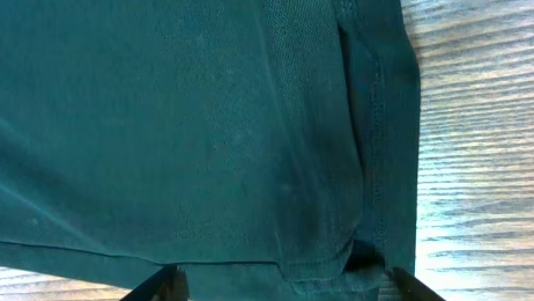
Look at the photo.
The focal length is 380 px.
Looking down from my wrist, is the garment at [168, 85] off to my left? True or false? true
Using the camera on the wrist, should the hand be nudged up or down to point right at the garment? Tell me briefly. Move up in the image.
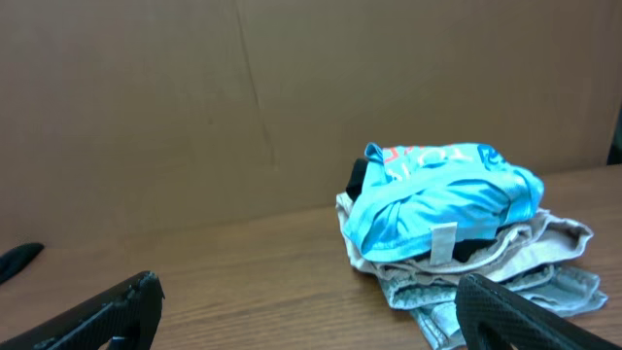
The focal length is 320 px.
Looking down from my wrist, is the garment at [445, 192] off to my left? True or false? false
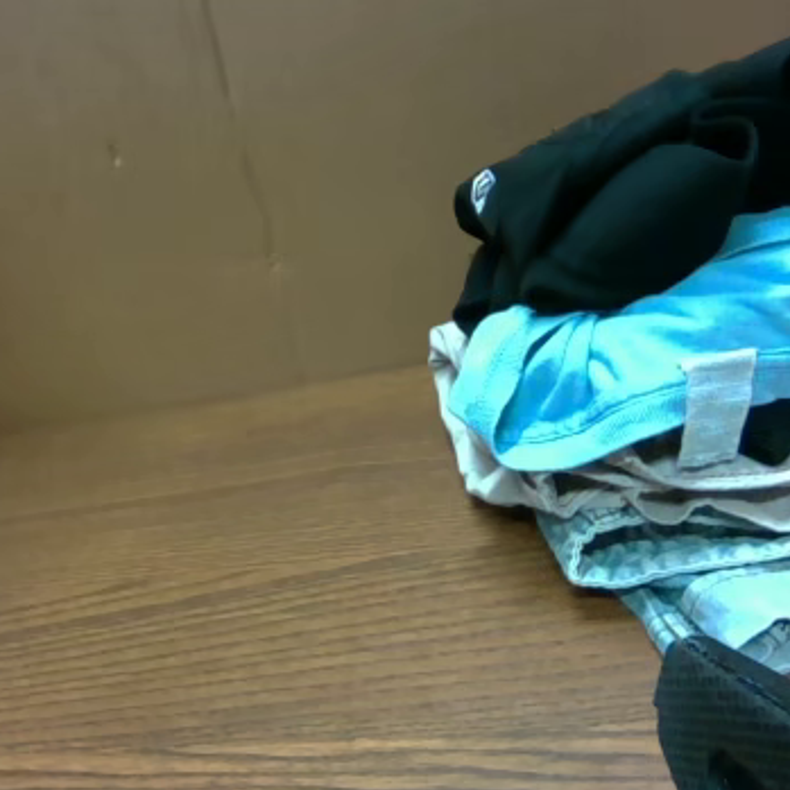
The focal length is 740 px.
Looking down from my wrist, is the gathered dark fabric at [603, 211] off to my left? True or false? false
